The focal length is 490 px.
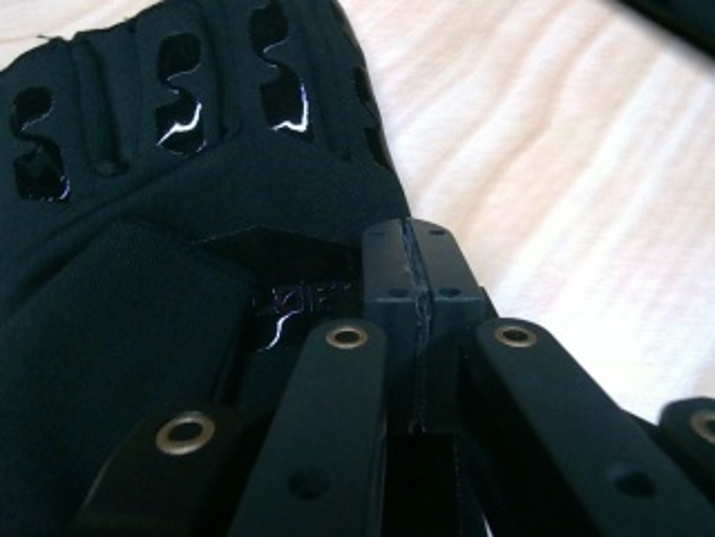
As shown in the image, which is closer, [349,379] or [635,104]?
[349,379]

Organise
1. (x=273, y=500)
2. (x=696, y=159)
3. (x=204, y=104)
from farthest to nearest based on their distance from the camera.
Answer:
(x=696, y=159), (x=204, y=104), (x=273, y=500)

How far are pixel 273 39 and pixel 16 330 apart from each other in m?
0.09

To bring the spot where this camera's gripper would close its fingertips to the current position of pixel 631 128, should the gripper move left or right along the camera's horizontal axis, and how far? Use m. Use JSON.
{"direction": "right", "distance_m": 0.068}

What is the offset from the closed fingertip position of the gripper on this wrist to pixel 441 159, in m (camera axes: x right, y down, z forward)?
(0.010, -0.031, 0.020)

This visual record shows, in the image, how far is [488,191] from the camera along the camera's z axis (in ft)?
0.42

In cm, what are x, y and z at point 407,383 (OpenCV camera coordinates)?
(0.9, 2.0, 8.3)

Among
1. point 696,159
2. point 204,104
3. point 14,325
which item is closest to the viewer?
point 14,325

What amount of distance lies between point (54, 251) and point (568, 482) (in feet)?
0.33

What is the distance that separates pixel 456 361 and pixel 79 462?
69 millimetres

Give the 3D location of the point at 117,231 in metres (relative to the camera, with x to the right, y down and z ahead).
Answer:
(-0.049, -0.008, 0.101)

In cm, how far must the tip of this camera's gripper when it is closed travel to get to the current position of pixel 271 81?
5.9

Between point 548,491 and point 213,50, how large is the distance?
121 millimetres

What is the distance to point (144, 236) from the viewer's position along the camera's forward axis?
10.1cm

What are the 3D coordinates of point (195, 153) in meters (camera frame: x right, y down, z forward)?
(-0.036, -0.026, 0.110)

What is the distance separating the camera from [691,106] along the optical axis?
0.15 m

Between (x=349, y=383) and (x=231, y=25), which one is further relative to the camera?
(x=231, y=25)

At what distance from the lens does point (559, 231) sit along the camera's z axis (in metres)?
0.13

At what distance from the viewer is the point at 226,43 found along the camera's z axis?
0.408 ft

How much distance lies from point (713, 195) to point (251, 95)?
130 millimetres

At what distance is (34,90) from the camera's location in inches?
4.39

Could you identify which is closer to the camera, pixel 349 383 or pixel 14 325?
pixel 349 383

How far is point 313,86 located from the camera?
12.0 centimetres

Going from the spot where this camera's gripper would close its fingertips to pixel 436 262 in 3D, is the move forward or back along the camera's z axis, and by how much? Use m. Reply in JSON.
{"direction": "back", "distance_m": 0.020}

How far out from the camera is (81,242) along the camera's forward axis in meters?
0.10

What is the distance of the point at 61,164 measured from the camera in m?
0.10
